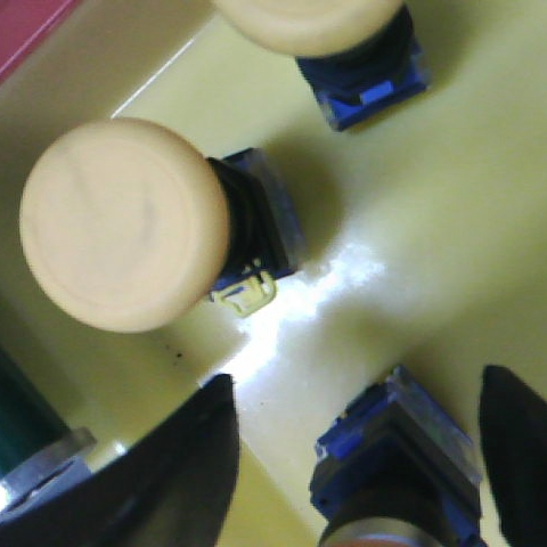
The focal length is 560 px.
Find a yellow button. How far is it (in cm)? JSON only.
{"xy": [125, 207], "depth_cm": 10.1}
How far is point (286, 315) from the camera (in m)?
0.176
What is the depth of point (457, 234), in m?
0.168
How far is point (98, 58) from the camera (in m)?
0.161
